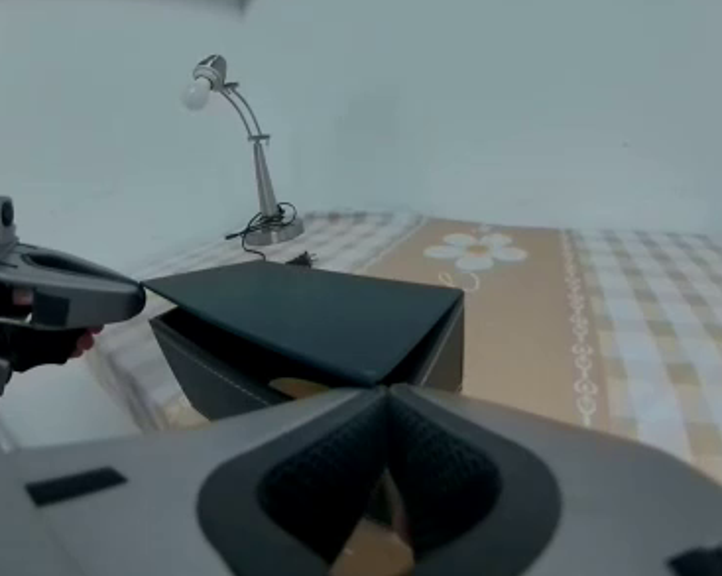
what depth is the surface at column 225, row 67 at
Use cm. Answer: approximately 43.1 cm
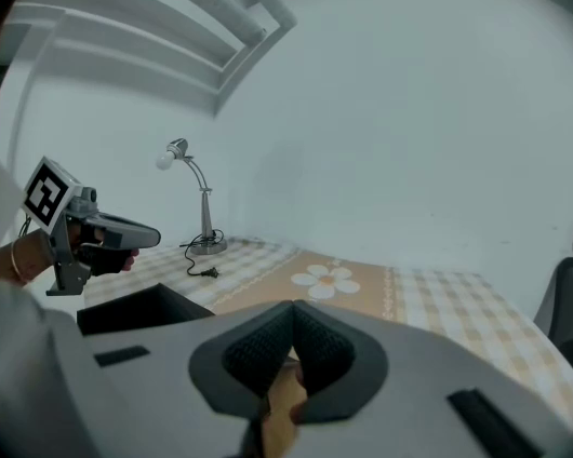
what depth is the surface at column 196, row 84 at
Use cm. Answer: approximately 65.1 cm
